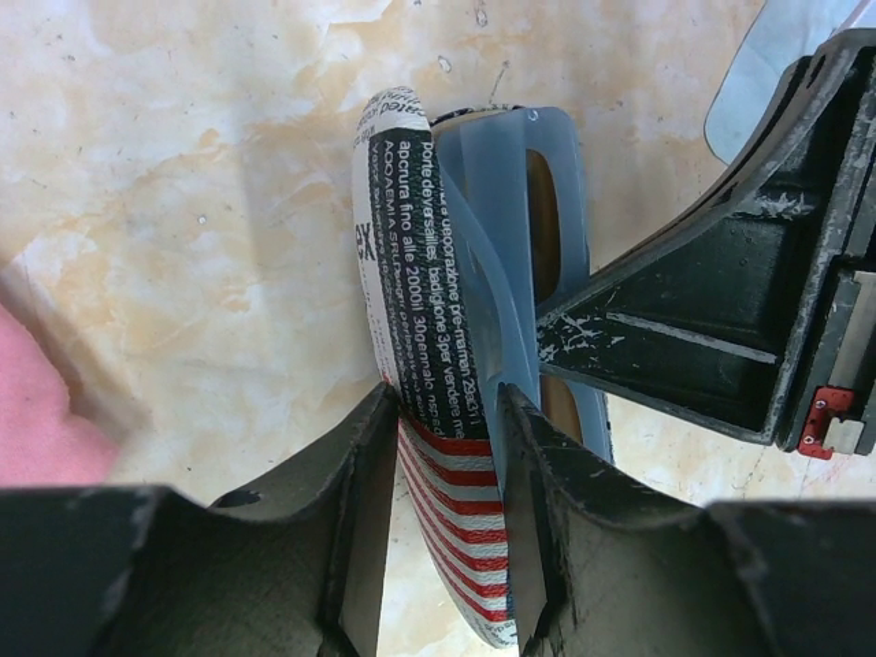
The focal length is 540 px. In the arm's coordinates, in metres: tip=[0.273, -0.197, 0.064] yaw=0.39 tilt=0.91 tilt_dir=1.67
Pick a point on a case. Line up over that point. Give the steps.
Case: at (412, 274)
Going straight down, the gripper lands at: (448, 398)
Offset right in the image ~ -0.013 m
Offset up in the image ~ 0.034 m
Image right, in the arm's axes = (cos(yaw), sin(yaw)) = (cos(0.39), sin(0.39)) = (0.925, 0.380)
Image up, in the arm's axes = (-sin(yaw), cos(yaw)) = (-0.380, 0.925)
Move = offset right * image right + offset up * image up = -0.013 * (0.925, 0.380) + 0.034 * (-0.380, 0.925) = (-0.025, 0.027) m
Goal = tip + move = (0.273, -0.197) + (-0.025, 0.027) = (0.248, -0.170) m
Length of the move = sqrt((-0.025)**2 + 0.027**2) = 0.037 m
Lined up before the move (within 0.02 m)? 0.037 >= 0.02, so no
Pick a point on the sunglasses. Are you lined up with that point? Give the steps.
Sunglasses: at (527, 179)
Going straight down, the gripper lands at: (448, 398)
Offset right in the image ~ 0.030 m
Offset up in the image ~ 0.065 m
Image right, in the arm's axes = (cos(yaw), sin(yaw)) = (cos(0.39), sin(0.39)) = (0.925, 0.380)
Image up, in the arm's axes = (-sin(yaw), cos(yaw)) = (-0.380, 0.925)
Move = offset right * image right + offset up * image up = 0.030 * (0.925, 0.380) + 0.065 * (-0.380, 0.925) = (0.003, 0.072) m
Goal = tip + move = (0.273, -0.197) + (0.003, 0.072) = (0.276, -0.125) m
Length of the move = sqrt(0.003**2 + 0.072**2) = 0.072 m
Lined up (within 0.02 m)? 0.072 >= 0.02, so no
